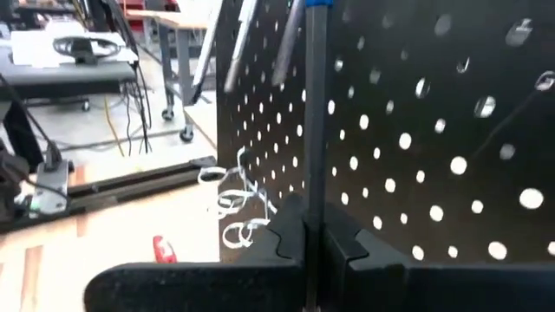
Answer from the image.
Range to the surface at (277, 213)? 8.3 cm
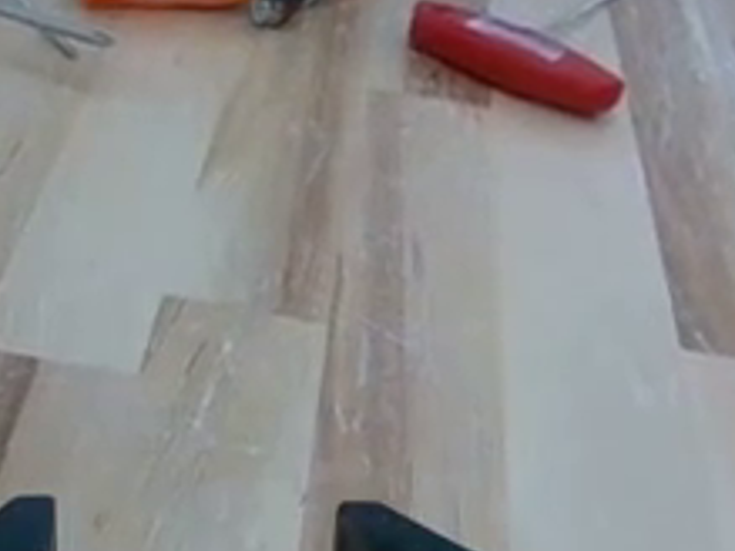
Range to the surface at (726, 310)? 33.5 cm
